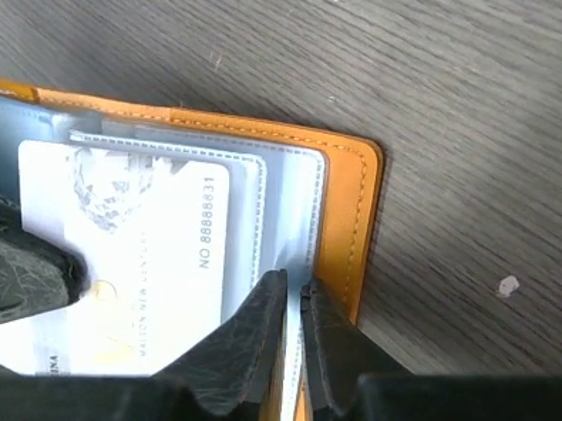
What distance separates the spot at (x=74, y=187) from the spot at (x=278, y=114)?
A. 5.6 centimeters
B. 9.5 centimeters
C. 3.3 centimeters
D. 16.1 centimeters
A
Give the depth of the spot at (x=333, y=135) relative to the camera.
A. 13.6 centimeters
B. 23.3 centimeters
A
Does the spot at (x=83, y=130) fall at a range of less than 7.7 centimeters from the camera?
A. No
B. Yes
A
